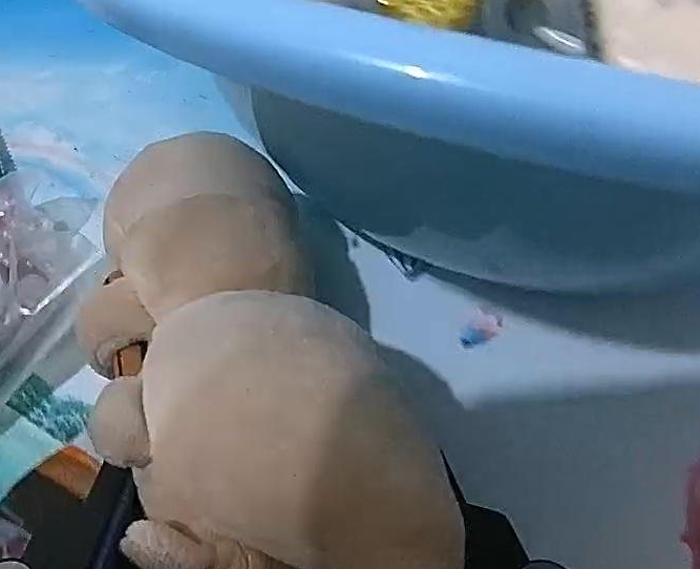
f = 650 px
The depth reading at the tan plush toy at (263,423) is 8.5 centimeters.
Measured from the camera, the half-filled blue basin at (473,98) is 6.4 centimeters away.
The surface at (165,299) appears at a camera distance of 11.3 centimeters.
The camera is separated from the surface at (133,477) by 9.3 centimeters.
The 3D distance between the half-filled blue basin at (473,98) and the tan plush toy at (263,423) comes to 5.0 centimeters.
